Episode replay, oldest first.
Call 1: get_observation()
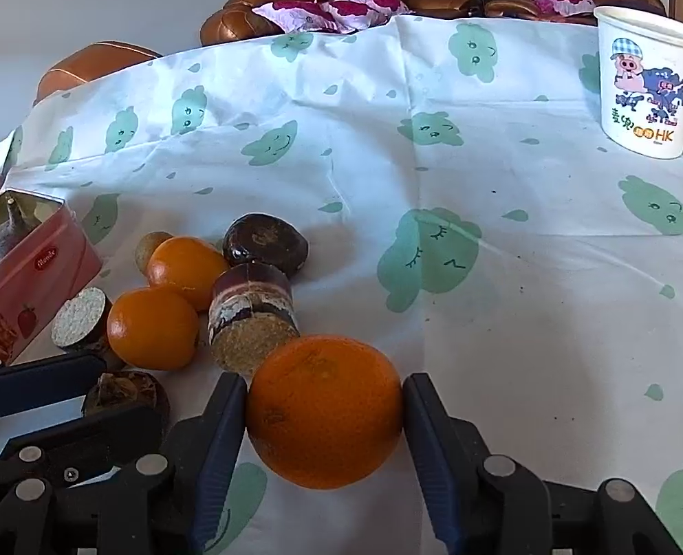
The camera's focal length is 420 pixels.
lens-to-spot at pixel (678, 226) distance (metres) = 0.18
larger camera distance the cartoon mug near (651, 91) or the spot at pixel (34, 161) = spot at pixel (34, 161)
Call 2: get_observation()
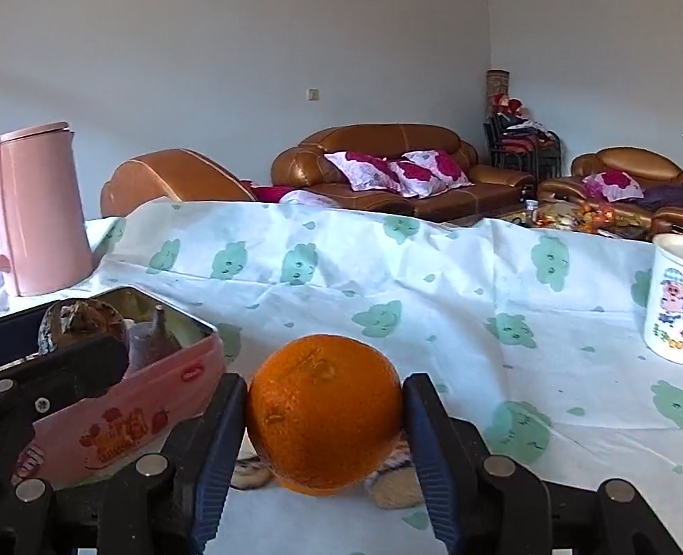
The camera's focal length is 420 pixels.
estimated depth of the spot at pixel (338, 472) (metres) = 0.10
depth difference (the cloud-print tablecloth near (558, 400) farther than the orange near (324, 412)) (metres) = 0.16
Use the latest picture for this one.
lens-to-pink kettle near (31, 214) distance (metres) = 0.42
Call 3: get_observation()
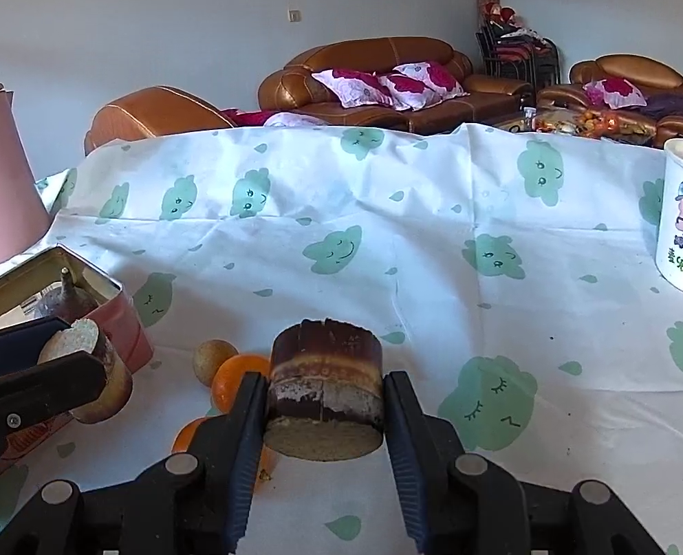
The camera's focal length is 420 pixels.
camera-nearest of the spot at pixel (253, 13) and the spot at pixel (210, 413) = spot at pixel (210, 413)
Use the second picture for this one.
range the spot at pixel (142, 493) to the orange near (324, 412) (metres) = 0.05
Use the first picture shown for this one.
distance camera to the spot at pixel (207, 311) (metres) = 0.19
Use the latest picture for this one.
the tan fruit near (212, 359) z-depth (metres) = 0.21
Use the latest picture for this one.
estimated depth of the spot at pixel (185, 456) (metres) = 0.08
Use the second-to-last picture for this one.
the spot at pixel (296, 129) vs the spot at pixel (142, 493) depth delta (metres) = 2.88
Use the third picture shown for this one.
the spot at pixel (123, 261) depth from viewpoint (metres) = 0.34
